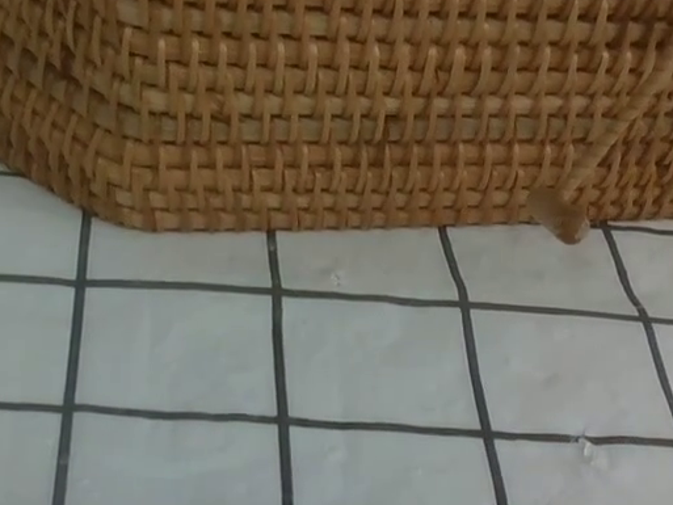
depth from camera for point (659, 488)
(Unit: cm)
Approximately 28 cm.
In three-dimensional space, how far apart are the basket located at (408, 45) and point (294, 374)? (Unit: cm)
Approximately 8 cm.
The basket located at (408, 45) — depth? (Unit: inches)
Approximately 11 in.
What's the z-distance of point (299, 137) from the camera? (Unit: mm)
Approximately 297 mm.
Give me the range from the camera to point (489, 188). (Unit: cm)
Approximately 32 cm.
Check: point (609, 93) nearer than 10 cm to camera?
No.
